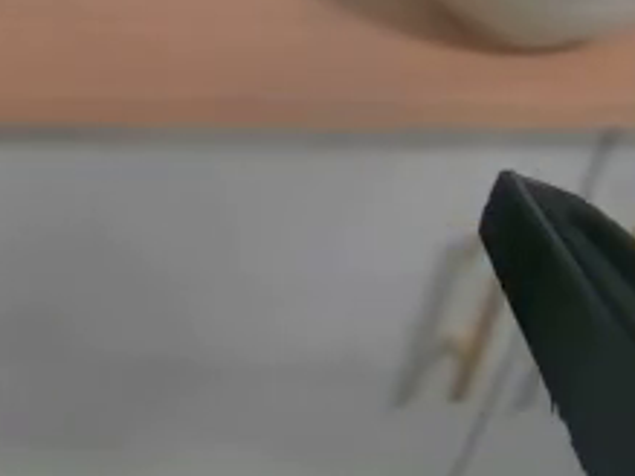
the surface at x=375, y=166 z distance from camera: 19.3 in
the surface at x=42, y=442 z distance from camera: 23.9 in
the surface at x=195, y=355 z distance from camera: 22.4 in
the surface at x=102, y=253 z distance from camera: 19.6 in
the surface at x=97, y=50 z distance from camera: 17.0 in
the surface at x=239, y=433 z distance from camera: 25.0 in
